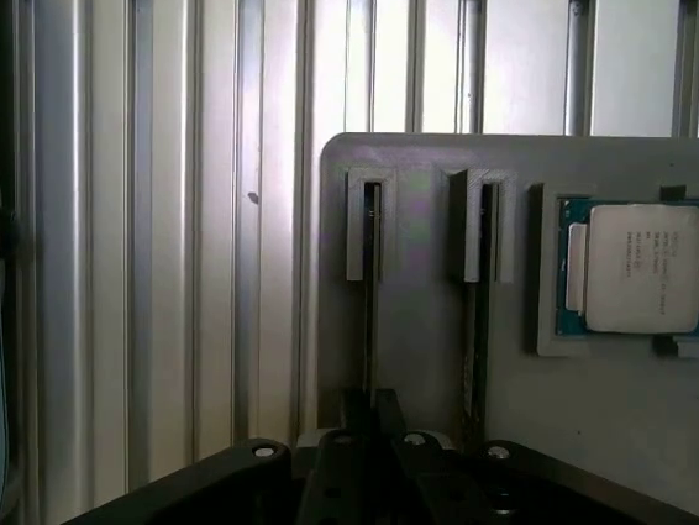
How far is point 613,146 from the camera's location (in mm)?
172

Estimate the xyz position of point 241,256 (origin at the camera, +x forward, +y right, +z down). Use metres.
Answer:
(0.181, -0.041, -0.002)

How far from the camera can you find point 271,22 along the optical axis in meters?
0.175

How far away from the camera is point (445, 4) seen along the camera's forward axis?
176 millimetres

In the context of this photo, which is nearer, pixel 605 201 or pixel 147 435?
pixel 605 201

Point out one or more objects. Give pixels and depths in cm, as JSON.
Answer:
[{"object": "grey holder", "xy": [424, 325], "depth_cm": 17.2}, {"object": "square processor", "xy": [641, 267], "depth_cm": 16.0}, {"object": "ram", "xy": [371, 287], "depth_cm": 16.8}]

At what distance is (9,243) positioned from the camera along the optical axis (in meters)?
0.156

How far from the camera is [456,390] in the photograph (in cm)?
17.4

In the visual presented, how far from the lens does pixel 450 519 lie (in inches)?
2.98

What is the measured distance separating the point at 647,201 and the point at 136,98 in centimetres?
18.6

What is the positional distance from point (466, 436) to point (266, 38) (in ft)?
0.525

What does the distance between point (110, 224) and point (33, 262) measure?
0.032 meters

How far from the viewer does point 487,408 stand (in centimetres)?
17.1

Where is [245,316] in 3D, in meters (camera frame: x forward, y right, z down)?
(0.182, -0.039, 0.020)

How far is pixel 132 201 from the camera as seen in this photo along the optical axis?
0.583 feet

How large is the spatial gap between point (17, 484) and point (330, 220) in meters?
0.154
